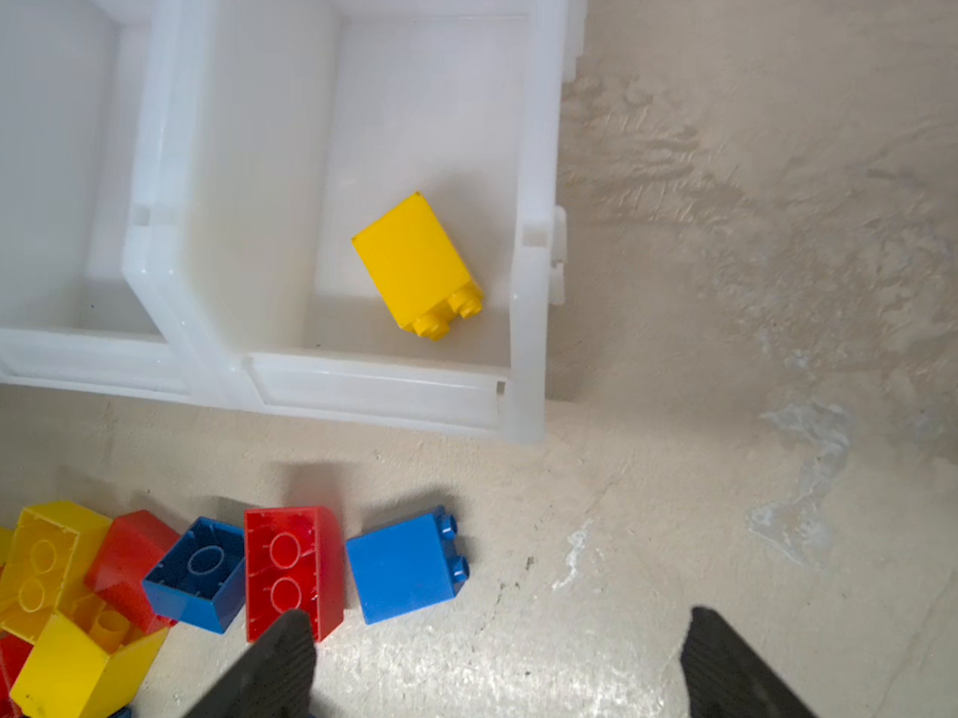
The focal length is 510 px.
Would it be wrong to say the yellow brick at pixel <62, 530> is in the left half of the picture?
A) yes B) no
B

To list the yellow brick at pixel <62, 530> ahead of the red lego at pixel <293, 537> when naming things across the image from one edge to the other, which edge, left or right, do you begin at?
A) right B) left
B

